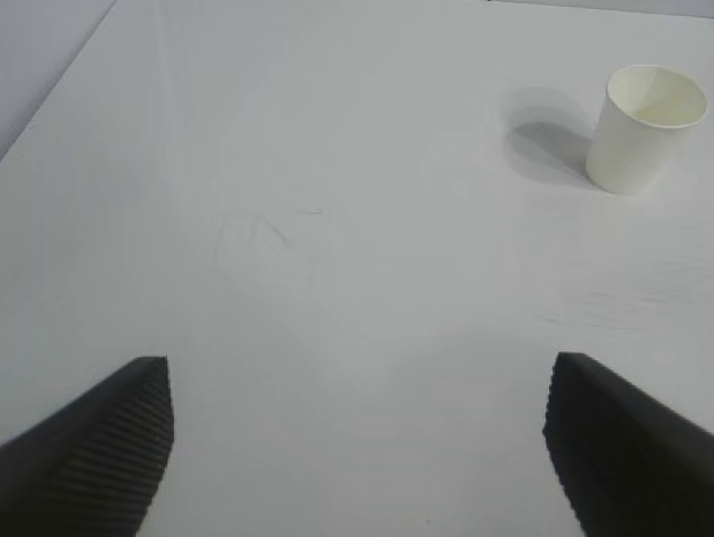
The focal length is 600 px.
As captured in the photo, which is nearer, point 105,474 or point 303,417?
point 105,474

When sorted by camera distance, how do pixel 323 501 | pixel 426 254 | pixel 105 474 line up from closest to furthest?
1. pixel 105 474
2. pixel 323 501
3. pixel 426 254

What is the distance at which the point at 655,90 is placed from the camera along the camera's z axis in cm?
48.6

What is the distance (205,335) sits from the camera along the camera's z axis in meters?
0.422

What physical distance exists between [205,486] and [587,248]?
12.89 inches

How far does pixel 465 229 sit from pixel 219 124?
24.9 centimetres

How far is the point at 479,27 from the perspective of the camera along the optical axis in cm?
65.5

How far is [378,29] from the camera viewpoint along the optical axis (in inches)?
25.59

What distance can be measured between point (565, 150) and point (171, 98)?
0.374 m

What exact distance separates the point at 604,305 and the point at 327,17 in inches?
17.14

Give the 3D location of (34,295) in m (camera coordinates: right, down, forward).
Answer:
(-0.235, 0.019, 0.441)

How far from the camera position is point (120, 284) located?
447 mm

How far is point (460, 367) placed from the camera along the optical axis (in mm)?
408

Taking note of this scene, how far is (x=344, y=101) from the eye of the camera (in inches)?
22.66

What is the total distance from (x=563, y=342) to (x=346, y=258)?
0.170 m

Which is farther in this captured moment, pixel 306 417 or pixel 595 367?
pixel 306 417

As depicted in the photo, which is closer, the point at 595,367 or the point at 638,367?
the point at 595,367

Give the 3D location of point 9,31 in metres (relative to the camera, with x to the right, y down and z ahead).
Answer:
(-0.317, -0.217, 0.550)

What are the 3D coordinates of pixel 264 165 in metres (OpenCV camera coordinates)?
(-0.081, -0.090, 0.523)

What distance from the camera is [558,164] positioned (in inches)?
20.75

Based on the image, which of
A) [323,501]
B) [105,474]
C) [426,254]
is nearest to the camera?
[105,474]

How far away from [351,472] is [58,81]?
0.478 metres

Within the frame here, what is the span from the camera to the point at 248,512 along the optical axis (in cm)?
35.5
